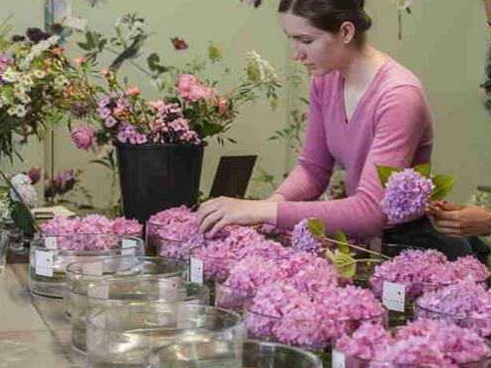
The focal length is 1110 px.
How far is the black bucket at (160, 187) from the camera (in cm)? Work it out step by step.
Edges: (118, 179), (200, 179)
Actual size ≈ 19.1 cm
Size in the image = 200 - 118 = 82 px
Depth = focal length × actual size / size in the image = 1110 × 19.1 / 82 = 258.5 cm
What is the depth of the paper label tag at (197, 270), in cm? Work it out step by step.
Edges: (196, 257), (196, 283)
Actual size ≈ 4.3 cm
Size in the image = 283 - 257 = 26 px
Depth = focal length × actual size / size in the image = 1110 × 4.3 / 26 = 183.6 cm
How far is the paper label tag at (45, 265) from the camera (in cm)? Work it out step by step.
Edges: (44, 250), (44, 276)
Actual size ≈ 4.9 cm
Size in the image = 276 - 250 = 26 px
Depth = focal length × actual size / size in the image = 1110 × 4.9 / 26 = 209.2 cm
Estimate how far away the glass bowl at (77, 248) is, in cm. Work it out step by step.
Edges: (28, 257), (143, 254)
Actual size ≈ 21.2 cm
Size in the image = √((143 - 28)² + (257 - 254)²) = 115 px
Depth = focal length × actual size / size in the image = 1110 × 21.2 / 115 = 204.6 cm
